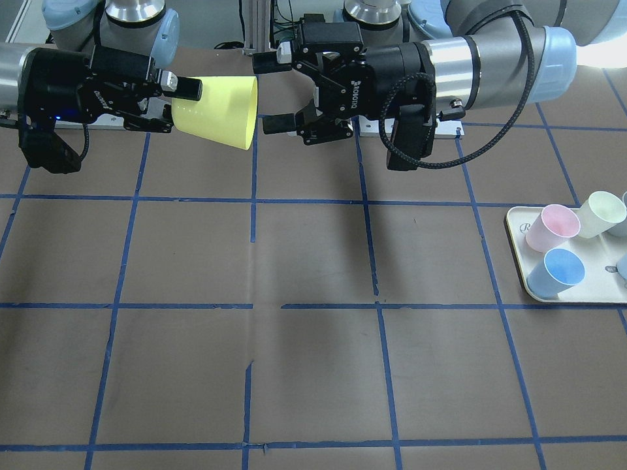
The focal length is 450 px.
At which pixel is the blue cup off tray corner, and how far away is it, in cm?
(560, 269), 87.7 cm
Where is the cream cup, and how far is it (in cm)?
(602, 210), 93.8 cm
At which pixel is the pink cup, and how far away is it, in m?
(554, 223), 0.923 m
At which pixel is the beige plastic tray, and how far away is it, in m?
(556, 262), 0.875 m
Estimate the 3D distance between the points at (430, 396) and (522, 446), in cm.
16.1
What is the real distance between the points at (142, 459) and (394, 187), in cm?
71.4
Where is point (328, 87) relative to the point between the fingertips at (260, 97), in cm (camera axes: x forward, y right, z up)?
-2.7, 7.0, 0.1
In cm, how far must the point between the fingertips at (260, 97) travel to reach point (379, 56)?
12.9
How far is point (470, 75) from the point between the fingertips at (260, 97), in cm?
21.3
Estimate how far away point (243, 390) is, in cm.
77.4
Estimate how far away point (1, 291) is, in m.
0.839
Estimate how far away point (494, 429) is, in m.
0.766
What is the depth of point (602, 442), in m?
0.761
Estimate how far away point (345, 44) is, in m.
0.417
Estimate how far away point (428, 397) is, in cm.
78.5
